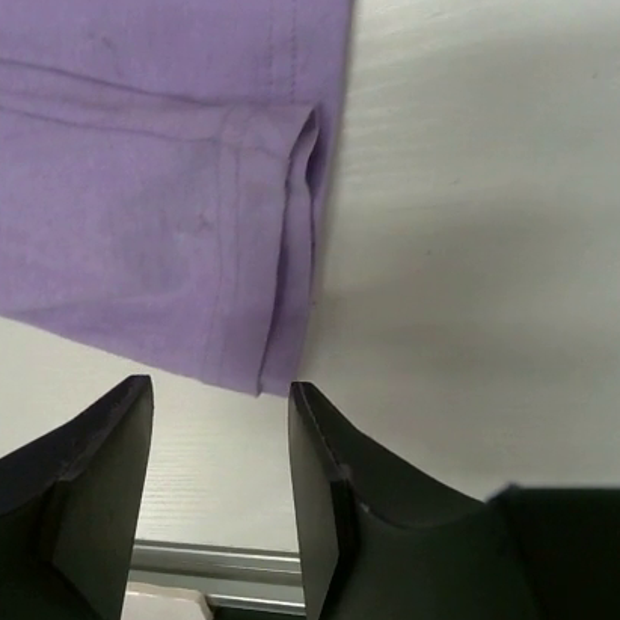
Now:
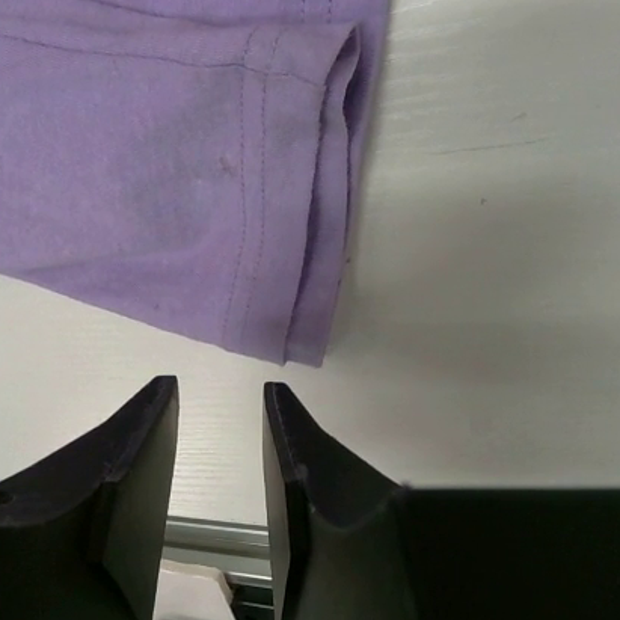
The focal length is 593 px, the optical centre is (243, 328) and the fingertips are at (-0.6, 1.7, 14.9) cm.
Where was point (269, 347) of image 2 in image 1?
[244, 380]
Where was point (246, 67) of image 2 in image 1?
[222, 142]
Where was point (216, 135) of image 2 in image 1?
[196, 196]
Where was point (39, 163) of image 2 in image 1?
[36, 218]
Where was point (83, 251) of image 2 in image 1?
[74, 294]
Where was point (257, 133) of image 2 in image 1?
[231, 195]
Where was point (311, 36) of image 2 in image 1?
[277, 118]
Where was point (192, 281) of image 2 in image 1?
[174, 321]
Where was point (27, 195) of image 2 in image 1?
[24, 245]
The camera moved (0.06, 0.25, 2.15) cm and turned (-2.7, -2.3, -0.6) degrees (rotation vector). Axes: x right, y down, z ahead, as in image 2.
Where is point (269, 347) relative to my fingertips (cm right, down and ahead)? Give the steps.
In image 1: (244, 380)
Lens distortion: small
Corrected for the turn = (244, 380) rotated by (2.7, 2.3, 0.6) degrees = (267, 352)
Disparity in y = 352 − 347 = 5 px, too small to triangulate
Depth ≈ 19.6 cm
Right of the camera = (x − centre x) × depth / focal length = (269 − 243) × 19.6 / 593 = 0.9 cm
Down from the camera = (y − centre y) × depth / focal length = (347 − 328) × 19.6 / 593 = 0.6 cm
From the fingertips = (right, down, depth) − fingertips = (0.9, 0.6, 19.6) − (-0.6, 1.7, 14.9) = (1.5, -1.1, 4.7) cm
Would closing now pinch that exact spot? no
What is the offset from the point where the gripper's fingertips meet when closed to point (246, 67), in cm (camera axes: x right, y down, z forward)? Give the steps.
In image 1: (222, 142)
Lens distortion: small
Corrected for the turn = (222, 142) rotated by (2.7, 2.3, 0.6) degrees = (248, 111)
Disparity in y = 111 − 67 = 44 px
Pixels from centre = 111 − 328 = -217 px
Depth = (focal length × move down − pixels from centre × move ahead) / disparity = (593 × 0.25 − (-217) × 2.15) / 44 = (148.25 − (-466.55)) / 44 = 614.8 / 44 = 14.0 cm
Right of the camera = (x − centre x) × depth / focal length = (246 − 243) × 14.0 / 593 = 0.1 cm
Down from the camera = (y − centre y) × depth / focal length = (67 − 328) × 14.0 / 593 = -6.2 cm
From the fingertips = (right, down, depth) − fingertips = (0.1, -6.2, 14.0) − (-0.6, 1.7, 14.9) = (0.7, -7.9, -0.9) cm
Would closing now pinch that exact spot? no
